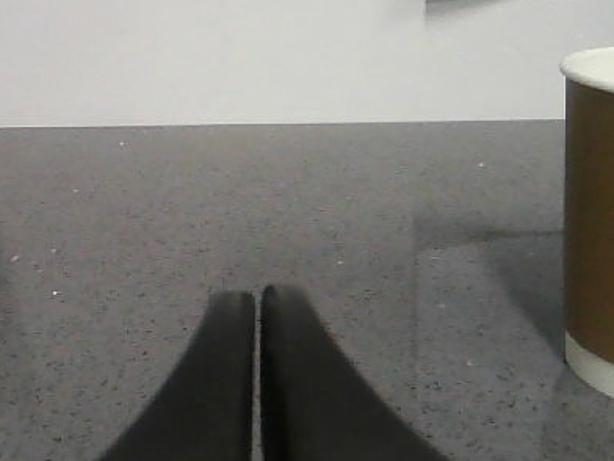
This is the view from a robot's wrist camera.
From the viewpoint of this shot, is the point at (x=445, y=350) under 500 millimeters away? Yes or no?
yes
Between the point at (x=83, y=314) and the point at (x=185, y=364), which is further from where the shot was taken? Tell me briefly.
the point at (x=83, y=314)
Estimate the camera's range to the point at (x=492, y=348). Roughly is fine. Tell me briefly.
Roughly 364 millimeters.
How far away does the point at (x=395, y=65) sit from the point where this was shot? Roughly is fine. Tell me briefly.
Estimated at 678 millimeters.
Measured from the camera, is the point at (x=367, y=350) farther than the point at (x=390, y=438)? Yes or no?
yes
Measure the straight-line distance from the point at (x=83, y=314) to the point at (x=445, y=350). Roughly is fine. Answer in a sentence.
That's roughly 174 millimeters.
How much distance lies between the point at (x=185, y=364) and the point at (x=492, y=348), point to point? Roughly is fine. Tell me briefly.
Somewhere around 291 millimeters.
